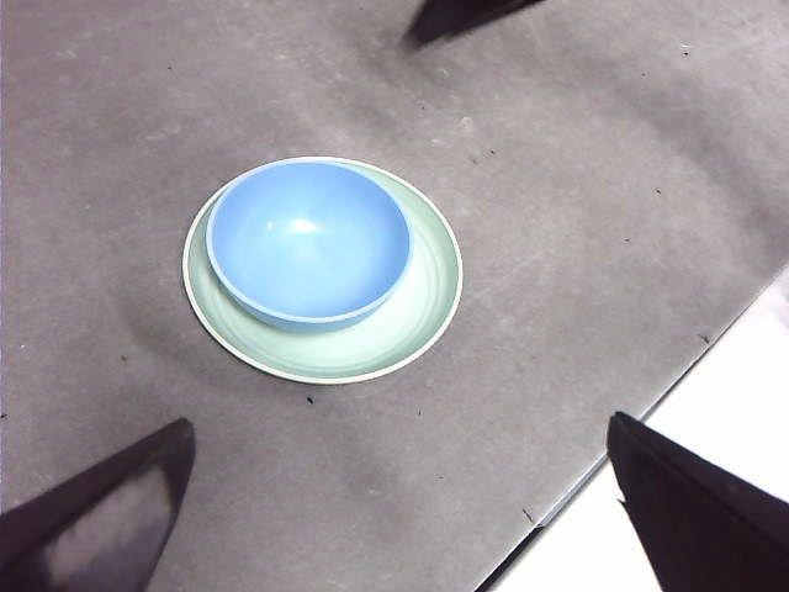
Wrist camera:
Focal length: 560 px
- distance gripper fingertips→the bowl located at [307, 239]?
- My estimate: 0.329m.
